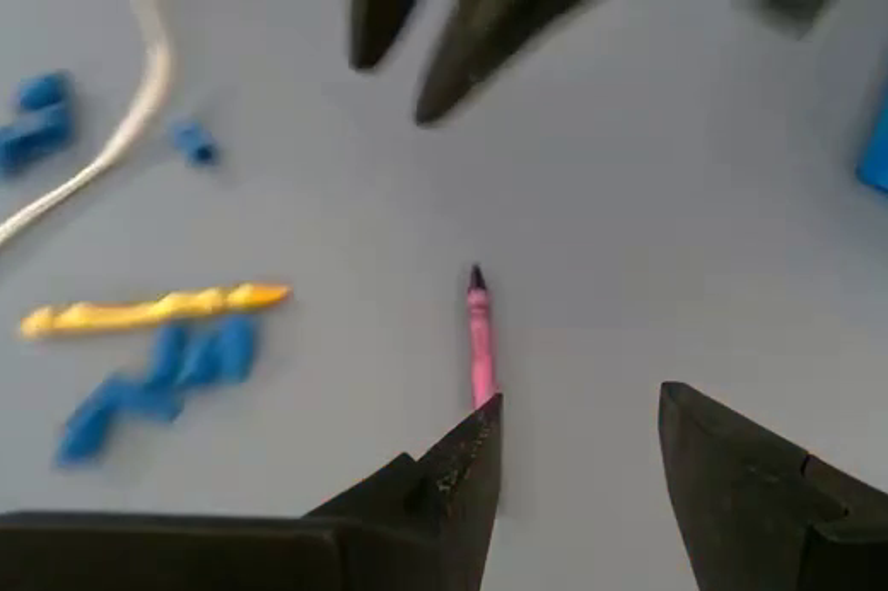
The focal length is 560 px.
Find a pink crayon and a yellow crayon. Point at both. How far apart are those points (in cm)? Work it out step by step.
Pink crayon: pixel (484, 376), depth: about 20.9 cm
Yellow crayon: pixel (86, 316), depth: about 20.7 cm
Gap in the image plane: about 15.2 cm
Depth gap = 20.9 - 20.7 = 0.2 cm
Straight-line distance = sqrt(gap in the image plane^2 + depth gap^2) = sqrt(15.2^2 + 0.2^2) = 15.2 cm
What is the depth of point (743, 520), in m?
0.071
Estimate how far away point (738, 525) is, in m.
0.072
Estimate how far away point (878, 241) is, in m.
0.242
